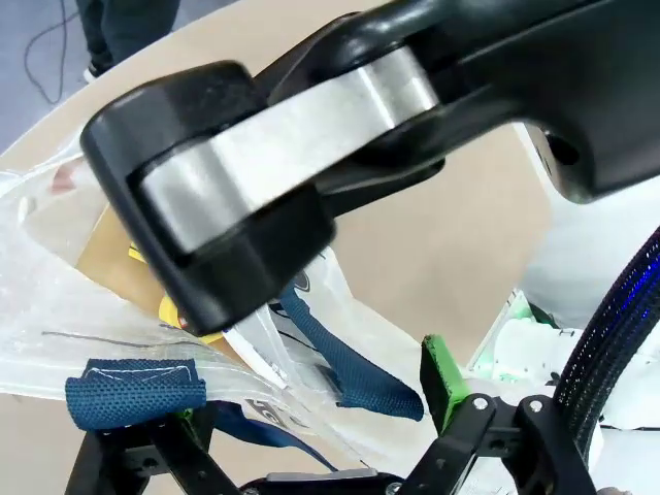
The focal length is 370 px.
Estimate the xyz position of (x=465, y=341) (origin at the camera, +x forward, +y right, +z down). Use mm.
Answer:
(522, 191, 113)

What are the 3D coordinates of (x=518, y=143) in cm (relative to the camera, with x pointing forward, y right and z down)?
(61.0, 33.6, -22.6)

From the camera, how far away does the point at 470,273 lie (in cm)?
53.1

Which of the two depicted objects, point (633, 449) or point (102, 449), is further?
point (633, 449)

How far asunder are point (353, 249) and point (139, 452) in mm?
371

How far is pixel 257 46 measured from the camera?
1.266 ft

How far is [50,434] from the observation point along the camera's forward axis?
0.885 feet

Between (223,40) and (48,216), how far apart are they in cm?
28.0

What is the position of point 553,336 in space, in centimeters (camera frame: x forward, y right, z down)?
(64.5, 42.9, 14.1)

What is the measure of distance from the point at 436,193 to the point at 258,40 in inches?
12.34

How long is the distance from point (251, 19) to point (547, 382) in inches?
31.14

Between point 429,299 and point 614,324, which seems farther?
point 429,299

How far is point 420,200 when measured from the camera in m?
0.489

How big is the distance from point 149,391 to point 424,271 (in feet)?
1.431

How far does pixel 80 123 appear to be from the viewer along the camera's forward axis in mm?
294

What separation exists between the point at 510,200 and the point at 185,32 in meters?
0.554

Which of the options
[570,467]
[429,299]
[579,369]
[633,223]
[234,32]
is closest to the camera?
[570,467]

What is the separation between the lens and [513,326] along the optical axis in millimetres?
730

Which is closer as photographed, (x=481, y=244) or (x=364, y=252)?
(x=364, y=252)

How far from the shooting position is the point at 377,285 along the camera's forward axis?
453 millimetres

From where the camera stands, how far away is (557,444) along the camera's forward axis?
7.8 cm

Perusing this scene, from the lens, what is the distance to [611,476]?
3.601 feet

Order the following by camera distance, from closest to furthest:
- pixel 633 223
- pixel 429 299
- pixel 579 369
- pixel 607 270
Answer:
1. pixel 579 369
2. pixel 429 299
3. pixel 633 223
4. pixel 607 270
